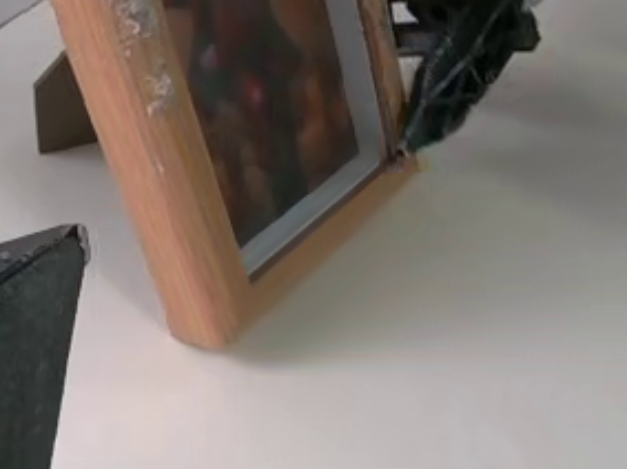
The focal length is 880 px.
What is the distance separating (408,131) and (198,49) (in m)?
0.096

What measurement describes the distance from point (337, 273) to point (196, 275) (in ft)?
0.206

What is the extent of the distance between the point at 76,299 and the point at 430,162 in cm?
25.3

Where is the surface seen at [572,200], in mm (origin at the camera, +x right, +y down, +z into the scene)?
(99, -13, 334)

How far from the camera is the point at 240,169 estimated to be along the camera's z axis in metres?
0.259

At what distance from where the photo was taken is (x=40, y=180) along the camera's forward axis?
31.5 centimetres

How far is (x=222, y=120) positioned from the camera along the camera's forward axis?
25.1cm

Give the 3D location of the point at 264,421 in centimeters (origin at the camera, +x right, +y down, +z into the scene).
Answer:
(-1.4, 5.3, 25.0)

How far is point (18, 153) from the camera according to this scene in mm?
324

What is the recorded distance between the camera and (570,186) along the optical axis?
0.340 meters

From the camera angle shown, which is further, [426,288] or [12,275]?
[426,288]

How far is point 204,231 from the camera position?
0.245 metres

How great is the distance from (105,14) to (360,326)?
0.126m

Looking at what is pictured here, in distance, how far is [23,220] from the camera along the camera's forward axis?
11.75 inches

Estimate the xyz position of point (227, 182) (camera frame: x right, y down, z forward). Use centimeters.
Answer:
(-2.5, -1.5, 25.6)

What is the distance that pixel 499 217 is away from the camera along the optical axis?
0.323m

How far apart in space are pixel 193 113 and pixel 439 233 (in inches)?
4.54

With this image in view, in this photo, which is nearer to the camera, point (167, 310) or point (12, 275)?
point (12, 275)

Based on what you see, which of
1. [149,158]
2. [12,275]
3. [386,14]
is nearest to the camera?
[12,275]

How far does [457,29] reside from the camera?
0.312 meters

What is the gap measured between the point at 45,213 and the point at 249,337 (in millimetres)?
88

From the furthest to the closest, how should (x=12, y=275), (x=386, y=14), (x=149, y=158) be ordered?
(x=386, y=14)
(x=149, y=158)
(x=12, y=275)

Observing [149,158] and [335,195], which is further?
[335,195]
